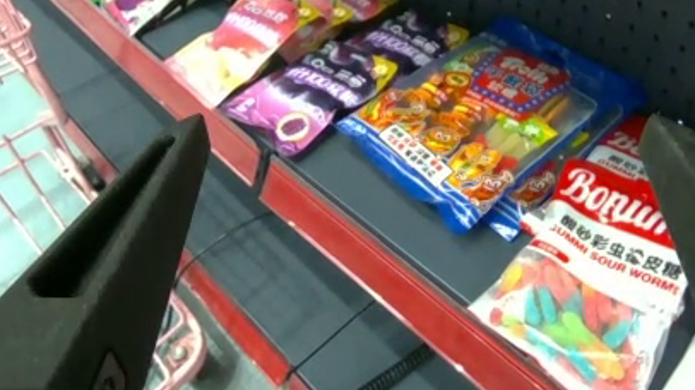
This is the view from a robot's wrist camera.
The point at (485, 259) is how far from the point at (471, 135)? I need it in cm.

10.5

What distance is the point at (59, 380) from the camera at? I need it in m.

0.071

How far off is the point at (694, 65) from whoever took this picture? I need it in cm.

46.6

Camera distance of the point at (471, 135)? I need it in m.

0.465

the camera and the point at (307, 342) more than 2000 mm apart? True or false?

False

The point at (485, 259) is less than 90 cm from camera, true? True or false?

True

